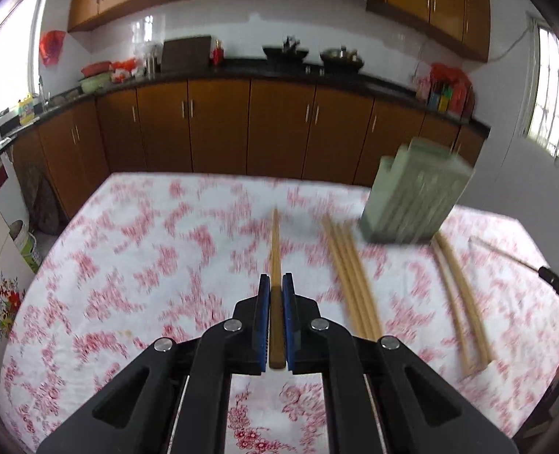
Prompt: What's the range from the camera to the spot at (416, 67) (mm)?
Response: Its depth is about 1330 millimetres.

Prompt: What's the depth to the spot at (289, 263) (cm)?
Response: I'd say 25.6 centimetres.

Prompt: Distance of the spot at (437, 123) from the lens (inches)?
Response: Around 46.3 inches.

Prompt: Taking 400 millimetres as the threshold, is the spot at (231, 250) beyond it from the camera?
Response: No.

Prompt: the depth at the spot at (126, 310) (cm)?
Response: 17.8 centimetres.

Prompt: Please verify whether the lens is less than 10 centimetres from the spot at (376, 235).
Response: No.

